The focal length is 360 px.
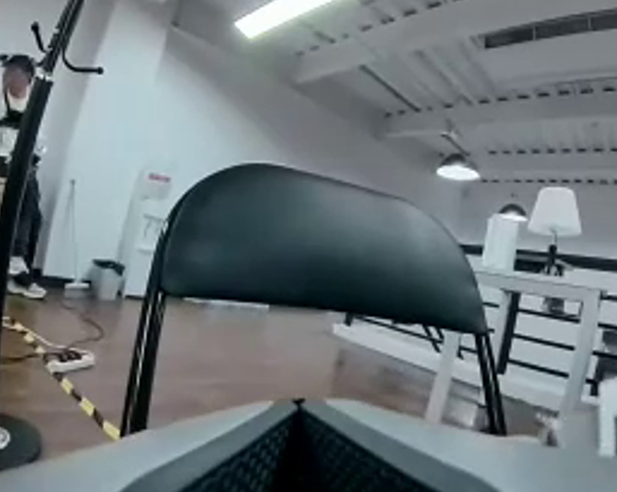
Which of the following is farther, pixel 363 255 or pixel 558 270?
pixel 558 270

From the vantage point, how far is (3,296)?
71.3 cm

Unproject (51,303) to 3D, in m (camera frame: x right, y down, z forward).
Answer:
(-1.695, 0.400, 2.074)

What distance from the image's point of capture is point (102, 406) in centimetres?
110.9

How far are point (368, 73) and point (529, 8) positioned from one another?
2.074m

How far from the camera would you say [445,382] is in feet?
4.591

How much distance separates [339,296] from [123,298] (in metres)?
2.807

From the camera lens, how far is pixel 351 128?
15.112ft

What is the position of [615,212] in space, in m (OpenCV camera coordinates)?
(4.194, -0.414, 4.132)

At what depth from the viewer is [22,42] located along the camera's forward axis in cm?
208.2

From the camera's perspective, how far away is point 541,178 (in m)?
4.753

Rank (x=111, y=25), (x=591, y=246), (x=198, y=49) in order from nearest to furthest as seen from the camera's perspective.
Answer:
(x=111, y=25) < (x=198, y=49) < (x=591, y=246)

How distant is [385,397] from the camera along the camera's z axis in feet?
6.071

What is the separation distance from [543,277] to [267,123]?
3.230 meters

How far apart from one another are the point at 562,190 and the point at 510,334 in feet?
4.202

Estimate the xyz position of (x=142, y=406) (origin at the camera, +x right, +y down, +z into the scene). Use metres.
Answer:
(-0.139, 0.138, 0.277)

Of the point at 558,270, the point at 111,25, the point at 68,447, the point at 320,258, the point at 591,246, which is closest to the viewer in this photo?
the point at 320,258

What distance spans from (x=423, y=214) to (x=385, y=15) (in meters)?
3.261

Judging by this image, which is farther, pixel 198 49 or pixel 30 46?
pixel 198 49

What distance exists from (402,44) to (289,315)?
2.851 meters

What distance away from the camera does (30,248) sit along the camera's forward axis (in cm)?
192.8

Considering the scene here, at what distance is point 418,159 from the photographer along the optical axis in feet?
17.207
